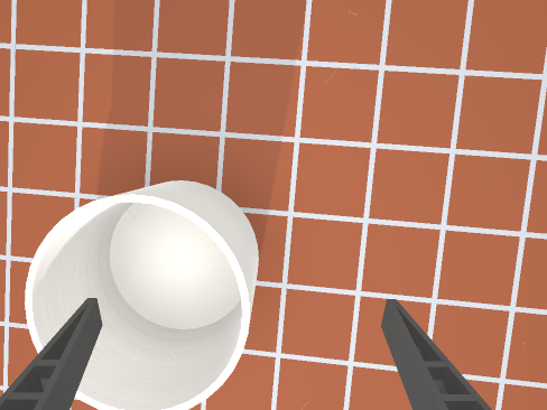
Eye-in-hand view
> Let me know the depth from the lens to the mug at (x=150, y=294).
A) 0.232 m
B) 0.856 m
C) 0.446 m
A
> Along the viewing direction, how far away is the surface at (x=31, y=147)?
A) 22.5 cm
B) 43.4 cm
A
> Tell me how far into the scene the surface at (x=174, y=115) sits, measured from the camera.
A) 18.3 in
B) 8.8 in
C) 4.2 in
B
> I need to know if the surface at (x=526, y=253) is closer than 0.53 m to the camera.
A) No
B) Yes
B
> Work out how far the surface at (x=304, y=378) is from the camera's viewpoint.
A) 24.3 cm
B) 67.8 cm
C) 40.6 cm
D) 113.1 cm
A
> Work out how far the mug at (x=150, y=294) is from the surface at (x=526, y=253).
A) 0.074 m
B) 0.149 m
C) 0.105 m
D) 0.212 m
D
